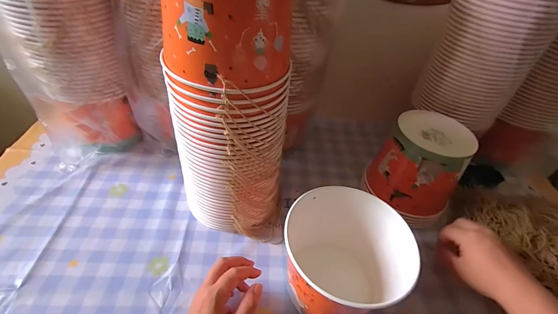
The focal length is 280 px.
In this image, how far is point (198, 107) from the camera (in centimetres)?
31.7

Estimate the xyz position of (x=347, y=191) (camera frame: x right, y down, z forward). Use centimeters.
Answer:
(10.0, 5.1, 40.5)

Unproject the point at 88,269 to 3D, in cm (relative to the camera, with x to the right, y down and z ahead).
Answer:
(-28.4, 16.9, 41.7)

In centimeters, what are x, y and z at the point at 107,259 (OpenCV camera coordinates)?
(-26.4, 15.7, 43.0)

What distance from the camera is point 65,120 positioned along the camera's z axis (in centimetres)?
53.4

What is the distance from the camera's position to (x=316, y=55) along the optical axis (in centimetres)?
48.1

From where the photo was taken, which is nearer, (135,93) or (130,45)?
(130,45)

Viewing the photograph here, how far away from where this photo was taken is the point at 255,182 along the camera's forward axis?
1.373 feet

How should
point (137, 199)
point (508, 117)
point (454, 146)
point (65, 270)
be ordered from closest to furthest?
1. point (65, 270)
2. point (454, 146)
3. point (137, 199)
4. point (508, 117)

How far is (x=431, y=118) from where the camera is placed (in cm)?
51.5

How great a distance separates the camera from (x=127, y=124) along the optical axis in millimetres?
573

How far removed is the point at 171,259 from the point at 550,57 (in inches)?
30.83

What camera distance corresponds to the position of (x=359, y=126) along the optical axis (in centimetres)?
77.0

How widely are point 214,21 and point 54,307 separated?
424 millimetres

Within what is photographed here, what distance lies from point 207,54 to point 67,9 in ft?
0.971

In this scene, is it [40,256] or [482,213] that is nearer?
[40,256]

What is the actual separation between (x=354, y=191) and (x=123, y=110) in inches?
18.31

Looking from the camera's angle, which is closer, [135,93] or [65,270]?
[65,270]

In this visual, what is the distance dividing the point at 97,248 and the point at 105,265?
0.126 feet

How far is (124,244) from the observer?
17.64 inches

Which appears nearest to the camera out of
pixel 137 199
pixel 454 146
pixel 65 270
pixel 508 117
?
pixel 65 270

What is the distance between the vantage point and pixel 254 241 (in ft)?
1.563

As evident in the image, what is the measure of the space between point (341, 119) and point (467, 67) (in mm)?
337
